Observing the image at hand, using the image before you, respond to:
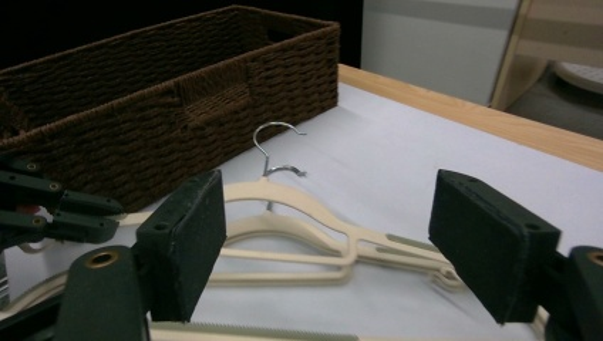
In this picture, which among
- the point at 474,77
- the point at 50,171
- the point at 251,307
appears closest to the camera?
the point at 251,307

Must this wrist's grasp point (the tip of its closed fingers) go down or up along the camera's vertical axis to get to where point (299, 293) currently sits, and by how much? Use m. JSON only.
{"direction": "down", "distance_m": 0.090}

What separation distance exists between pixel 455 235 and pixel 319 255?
0.191 meters

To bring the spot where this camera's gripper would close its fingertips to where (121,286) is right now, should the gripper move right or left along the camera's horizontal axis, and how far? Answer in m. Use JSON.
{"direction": "left", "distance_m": 0.043}

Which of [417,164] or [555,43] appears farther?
[555,43]

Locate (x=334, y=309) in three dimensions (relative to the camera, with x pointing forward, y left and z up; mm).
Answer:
(234, -26, -105)

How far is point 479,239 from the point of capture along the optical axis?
0.082m

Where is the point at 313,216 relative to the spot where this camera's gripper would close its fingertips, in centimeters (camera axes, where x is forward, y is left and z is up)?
(14.7, -0.2, -3.0)

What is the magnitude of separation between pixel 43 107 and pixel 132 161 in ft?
0.857

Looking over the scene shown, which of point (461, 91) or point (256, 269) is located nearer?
point (256, 269)

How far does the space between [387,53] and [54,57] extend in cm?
143.1

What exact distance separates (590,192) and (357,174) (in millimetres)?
218

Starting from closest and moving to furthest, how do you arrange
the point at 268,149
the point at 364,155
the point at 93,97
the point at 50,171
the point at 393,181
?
the point at 50,171 → the point at 393,181 → the point at 364,155 → the point at 268,149 → the point at 93,97

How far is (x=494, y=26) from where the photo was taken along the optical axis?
118.8 cm

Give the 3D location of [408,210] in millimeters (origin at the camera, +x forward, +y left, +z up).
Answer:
(299, -105, -39)

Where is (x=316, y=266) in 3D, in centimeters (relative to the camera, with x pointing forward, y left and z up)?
(26.6, -1.4, -8.2)

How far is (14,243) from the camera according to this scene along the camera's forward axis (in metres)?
0.195

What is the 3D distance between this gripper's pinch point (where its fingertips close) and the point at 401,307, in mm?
164

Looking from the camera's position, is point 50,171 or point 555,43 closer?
point 50,171

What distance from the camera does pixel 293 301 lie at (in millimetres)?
243

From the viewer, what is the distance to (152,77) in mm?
525

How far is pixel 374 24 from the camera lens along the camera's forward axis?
4.968ft

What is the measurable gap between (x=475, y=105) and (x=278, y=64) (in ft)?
1.004

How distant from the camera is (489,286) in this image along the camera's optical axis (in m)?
0.079

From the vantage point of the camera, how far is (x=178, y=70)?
1.796ft

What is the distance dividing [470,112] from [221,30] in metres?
0.441

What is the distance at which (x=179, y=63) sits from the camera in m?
0.542
